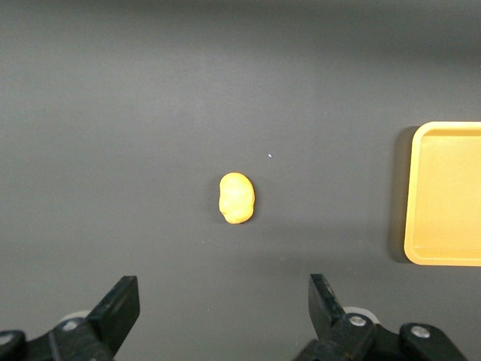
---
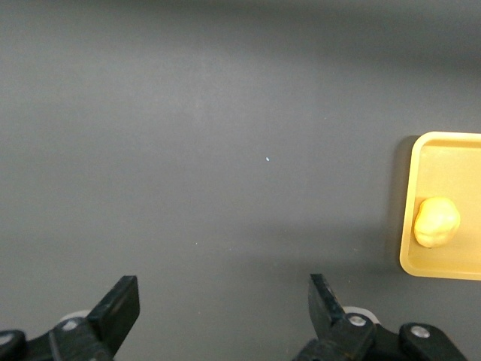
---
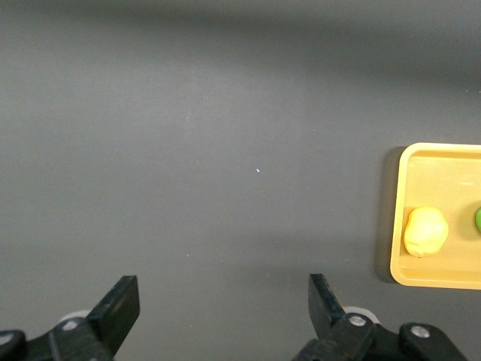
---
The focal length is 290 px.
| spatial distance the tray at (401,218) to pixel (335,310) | 0.48 m. |
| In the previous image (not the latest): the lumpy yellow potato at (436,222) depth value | 0.50 m. |
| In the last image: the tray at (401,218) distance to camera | 0.53 m. |
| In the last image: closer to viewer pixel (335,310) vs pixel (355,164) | Pixel (335,310). |
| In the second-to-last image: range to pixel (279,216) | 0.56 m. |
